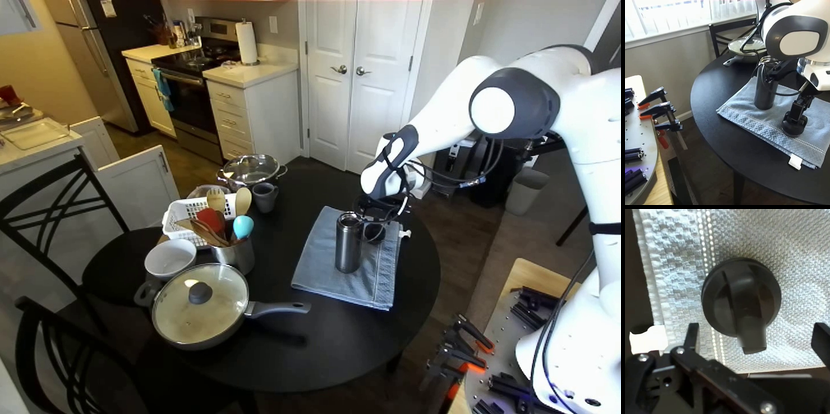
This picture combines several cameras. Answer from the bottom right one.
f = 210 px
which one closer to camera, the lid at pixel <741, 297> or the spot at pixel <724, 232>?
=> lid at pixel <741, 297>
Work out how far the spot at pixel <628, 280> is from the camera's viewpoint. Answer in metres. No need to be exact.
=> 0.22
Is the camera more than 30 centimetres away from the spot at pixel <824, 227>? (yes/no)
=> No
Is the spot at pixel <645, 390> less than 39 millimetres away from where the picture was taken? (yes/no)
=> No
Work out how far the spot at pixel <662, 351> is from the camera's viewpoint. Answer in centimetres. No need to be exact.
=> 25
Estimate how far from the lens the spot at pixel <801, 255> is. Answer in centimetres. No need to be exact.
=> 22
